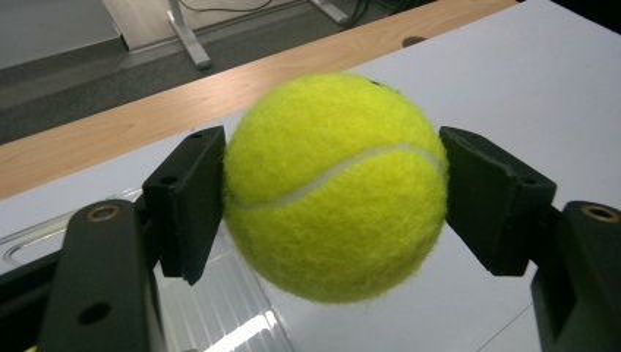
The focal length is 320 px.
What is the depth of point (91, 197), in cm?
28.1
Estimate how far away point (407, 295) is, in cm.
23.7
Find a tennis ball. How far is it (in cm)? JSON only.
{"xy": [337, 165], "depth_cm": 6.1}
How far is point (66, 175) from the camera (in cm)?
29.6
